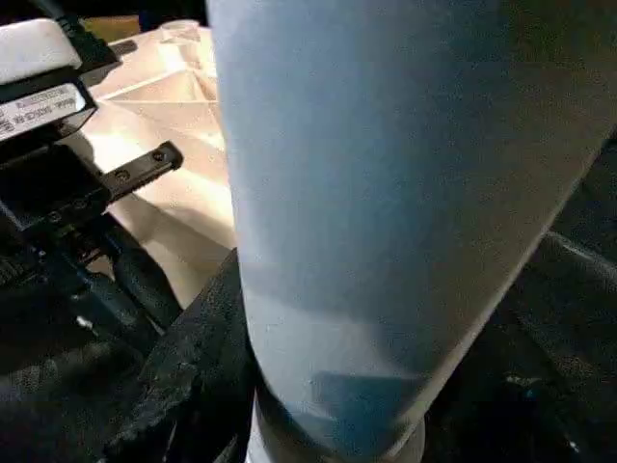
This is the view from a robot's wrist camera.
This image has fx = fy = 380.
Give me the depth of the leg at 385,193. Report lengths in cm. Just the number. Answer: 4.4
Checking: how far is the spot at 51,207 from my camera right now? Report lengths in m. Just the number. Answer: 0.152
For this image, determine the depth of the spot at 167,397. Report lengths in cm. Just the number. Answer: 5.7
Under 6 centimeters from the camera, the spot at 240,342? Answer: no
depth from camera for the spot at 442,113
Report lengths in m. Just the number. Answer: 0.038
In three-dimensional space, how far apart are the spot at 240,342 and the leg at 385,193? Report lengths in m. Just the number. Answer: 0.045
